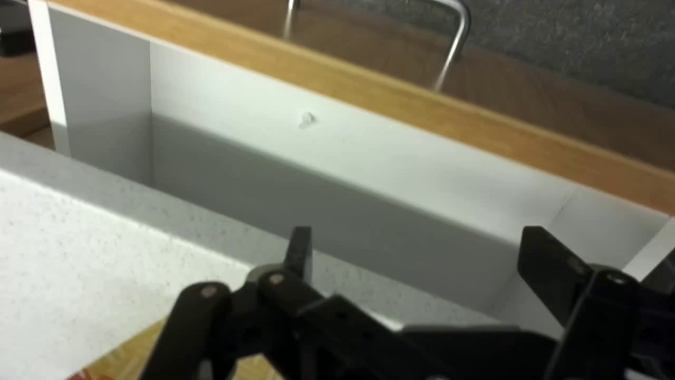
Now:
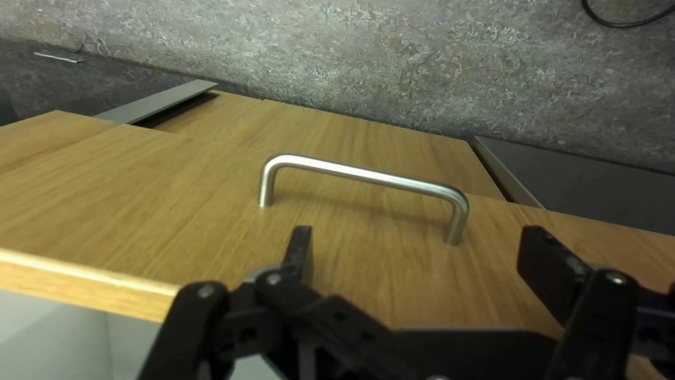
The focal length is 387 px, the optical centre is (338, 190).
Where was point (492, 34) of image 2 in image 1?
out of view
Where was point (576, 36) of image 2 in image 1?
out of view
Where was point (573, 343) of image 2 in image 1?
on the gripper
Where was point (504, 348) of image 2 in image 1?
on the gripper
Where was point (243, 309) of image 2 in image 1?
on the gripper
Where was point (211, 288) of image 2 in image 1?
on the gripper
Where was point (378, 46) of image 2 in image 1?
out of view
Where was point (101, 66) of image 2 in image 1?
out of view
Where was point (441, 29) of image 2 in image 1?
out of view
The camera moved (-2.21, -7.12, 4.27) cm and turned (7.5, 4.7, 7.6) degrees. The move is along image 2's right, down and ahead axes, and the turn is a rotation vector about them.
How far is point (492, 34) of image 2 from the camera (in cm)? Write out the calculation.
In image 1: out of view, so can't triangulate
Depth by eye: about 86.5 cm
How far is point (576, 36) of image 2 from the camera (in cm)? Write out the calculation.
In image 1: out of view, so can't triangulate
Depth by eye: about 85.0 cm
